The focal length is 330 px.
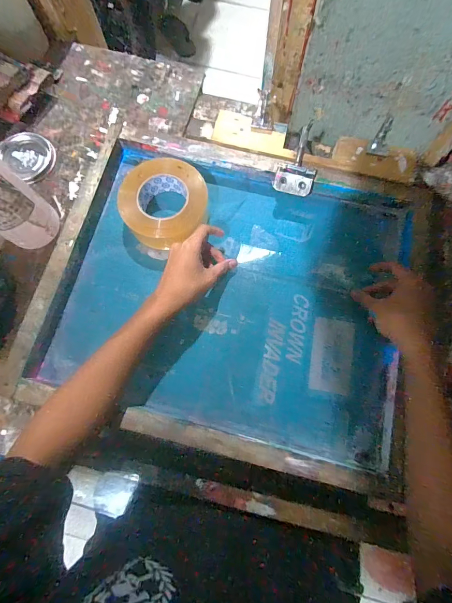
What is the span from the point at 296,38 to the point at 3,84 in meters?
0.492

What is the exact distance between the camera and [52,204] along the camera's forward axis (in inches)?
22.14

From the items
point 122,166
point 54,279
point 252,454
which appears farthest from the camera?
point 122,166

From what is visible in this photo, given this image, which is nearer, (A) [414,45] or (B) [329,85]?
(A) [414,45]

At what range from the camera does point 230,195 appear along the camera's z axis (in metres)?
0.562

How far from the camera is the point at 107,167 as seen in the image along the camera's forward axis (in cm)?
54.5

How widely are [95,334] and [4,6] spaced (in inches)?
22.01

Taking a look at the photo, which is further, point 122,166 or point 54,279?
point 122,166

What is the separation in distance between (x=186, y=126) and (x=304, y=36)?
24.4 cm

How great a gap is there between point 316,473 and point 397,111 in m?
0.628

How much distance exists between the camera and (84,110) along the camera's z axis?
1.976ft

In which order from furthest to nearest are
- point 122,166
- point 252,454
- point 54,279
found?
point 122,166 > point 54,279 > point 252,454

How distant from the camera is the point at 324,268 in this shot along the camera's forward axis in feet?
1.743

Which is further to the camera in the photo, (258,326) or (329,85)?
(329,85)

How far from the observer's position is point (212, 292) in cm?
52.2

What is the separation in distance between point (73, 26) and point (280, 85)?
41.0 cm

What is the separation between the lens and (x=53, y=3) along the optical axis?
563mm

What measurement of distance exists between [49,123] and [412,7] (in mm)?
610

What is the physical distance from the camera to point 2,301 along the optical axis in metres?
0.530

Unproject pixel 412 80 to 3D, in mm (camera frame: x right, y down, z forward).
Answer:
(316, -374, 536)

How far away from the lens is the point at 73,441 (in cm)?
38.2

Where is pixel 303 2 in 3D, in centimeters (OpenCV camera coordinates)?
(11.6, -44.5, 46.8)

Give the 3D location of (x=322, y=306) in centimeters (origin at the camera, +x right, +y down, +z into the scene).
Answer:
(15.2, 0.7, 52.0)
